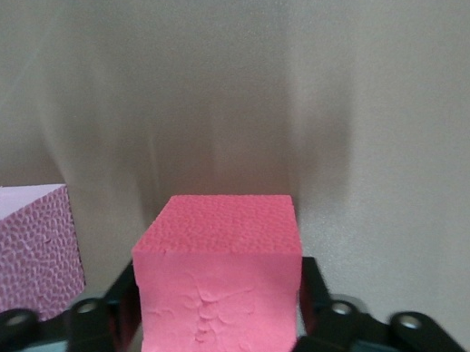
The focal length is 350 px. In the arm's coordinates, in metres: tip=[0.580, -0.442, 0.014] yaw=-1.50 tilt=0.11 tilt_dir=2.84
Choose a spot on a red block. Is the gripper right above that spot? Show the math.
Red block: pixel (218, 279)
Where the gripper would land: (223, 284)
Gap right in the picture ~ 0.003 m
Gap up in the picture ~ 0.026 m
Picture right, in the arm's axes = (cos(yaw), sin(yaw)) = (cos(-1.50), sin(-1.50)) = (0.071, -0.997)
Picture up, in the arm's axes = (-sin(yaw), cos(yaw)) = (0.997, 0.071)
Move = gap right * picture right + gap up * picture up = 0.003 * (0.071, -0.997) + 0.026 * (0.997, 0.071) = (0.026, -0.001) m
Goal = tip + move = (0.580, -0.442) + (0.026, -0.001) = (0.606, -0.443) m
Length of the move = sqrt(0.026**2 + (-0.001)**2) = 0.026 m
Lined up (within 0.02 m)? 0.026 >= 0.02, so no
